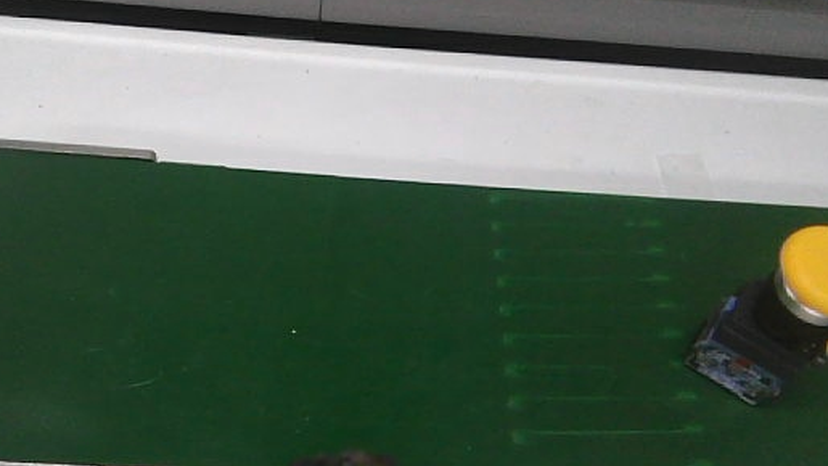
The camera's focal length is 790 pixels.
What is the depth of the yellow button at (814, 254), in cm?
31.0
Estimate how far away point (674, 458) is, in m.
0.320
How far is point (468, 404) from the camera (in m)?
0.324
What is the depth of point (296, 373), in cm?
32.5
